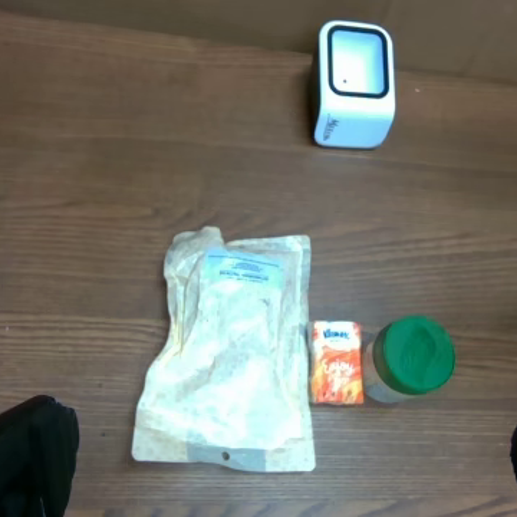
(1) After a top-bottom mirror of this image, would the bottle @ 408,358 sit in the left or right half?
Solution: Right
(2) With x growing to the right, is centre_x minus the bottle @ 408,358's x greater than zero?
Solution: No
